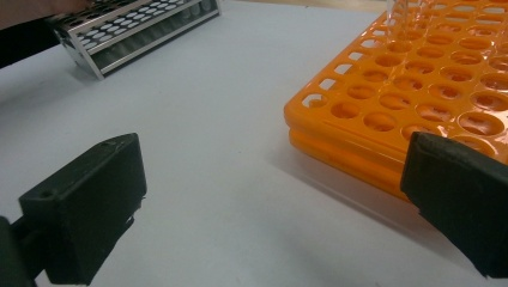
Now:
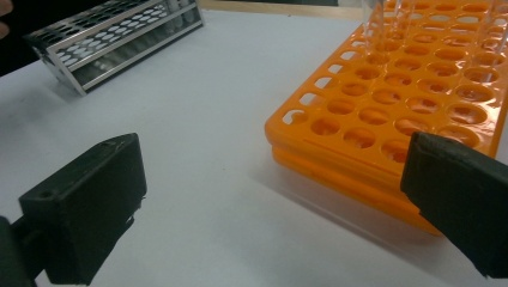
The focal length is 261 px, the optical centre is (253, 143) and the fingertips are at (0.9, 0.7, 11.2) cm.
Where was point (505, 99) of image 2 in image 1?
out of view
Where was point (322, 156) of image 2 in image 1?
[342, 138]
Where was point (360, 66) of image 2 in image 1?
[380, 54]
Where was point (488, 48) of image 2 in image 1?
out of view
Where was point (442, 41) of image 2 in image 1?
[467, 30]
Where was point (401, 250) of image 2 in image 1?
[417, 235]
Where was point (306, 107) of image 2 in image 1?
[325, 91]
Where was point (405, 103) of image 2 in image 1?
[427, 89]
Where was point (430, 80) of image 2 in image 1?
[454, 68]
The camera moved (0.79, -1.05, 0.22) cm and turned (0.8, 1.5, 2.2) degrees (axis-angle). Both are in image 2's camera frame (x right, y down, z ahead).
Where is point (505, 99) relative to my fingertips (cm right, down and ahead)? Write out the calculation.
Same point in image 1: out of view, so can't triangulate
Estimated depth ≈ 15.7 cm
Right of the camera = (x − centre x) × depth ÷ focal length = (505 − 253) × 15.7 ÷ 261 = 15.2 cm
Down from the camera = (y − centre y) × depth ÷ focal length = (99 − 143) × 15.7 ÷ 261 = -2.6 cm
Offset = (right, down, depth) − fingertips = (15.2, -2.6, 15.7) − (0.9, 0.7, 11.2) = (14.3, -3.3, 4.5) cm
Would the fingertips close on that exact spot? no
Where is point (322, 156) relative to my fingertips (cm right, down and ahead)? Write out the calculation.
Same point in image 1: (342, 138)
Lens distortion: small
Corrected for the turn = (342, 138) rotated by (-0.8, -1.5, -2.2) degrees = (334, 138)
Parallax in y = 138 − 156 = -18 px
Pixels from centre = 138 − 143 = -5 px
Depth = (focal length × move down − pixels from centre × move ahead) ÷ parallax = (261 × (-1.05) − (-5) × 0.22) ÷ (-18) = (-274.05 − (-1.1)) ÷ (-18) = -272.95 ÷ (-18) = 15.2 cm
Right of the camera = (x − centre x) × depth ÷ focal length = (322 − 253) × 15.2 ÷ 261 = 4.0 cm
Down from the camera = (y − centre y) × depth ÷ focal length = (156 − 143) × 15.2 ÷ 261 = 0.8 cm
Offset = (right, down, depth) − fingertips = (4.0, 0.8, 15.2) − (0.9, 0.7, 11.2) = (3.1, 0.1, 4.0) cm
Would the fingertips close on that exact spot? no
